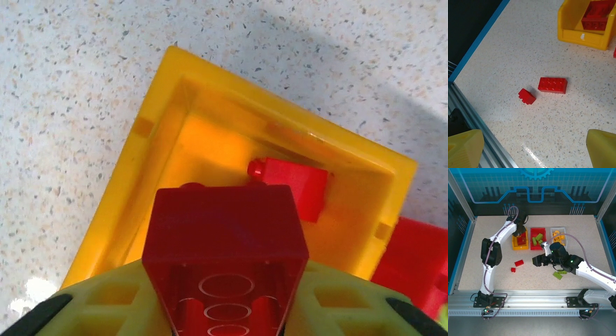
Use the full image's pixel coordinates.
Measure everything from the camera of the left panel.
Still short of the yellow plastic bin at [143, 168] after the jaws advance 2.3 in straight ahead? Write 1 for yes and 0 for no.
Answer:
0
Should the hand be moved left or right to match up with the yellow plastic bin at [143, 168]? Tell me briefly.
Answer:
The answer is left.
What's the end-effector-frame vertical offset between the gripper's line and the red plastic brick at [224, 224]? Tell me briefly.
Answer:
1.3 in up.
